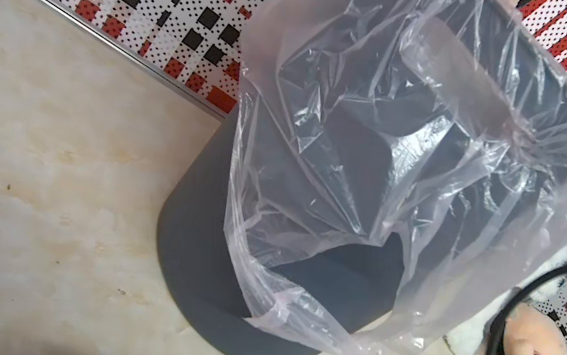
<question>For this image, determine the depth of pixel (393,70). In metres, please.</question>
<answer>0.206 m</answer>
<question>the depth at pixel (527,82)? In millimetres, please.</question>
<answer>192 mm</answer>
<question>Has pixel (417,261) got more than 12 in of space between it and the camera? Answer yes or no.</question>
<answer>No</answer>
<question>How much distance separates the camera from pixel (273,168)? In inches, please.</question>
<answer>9.3 in</answer>
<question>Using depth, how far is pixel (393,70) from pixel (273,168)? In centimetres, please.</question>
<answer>7.6 cm</answer>
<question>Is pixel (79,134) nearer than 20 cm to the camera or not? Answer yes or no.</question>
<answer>No</answer>
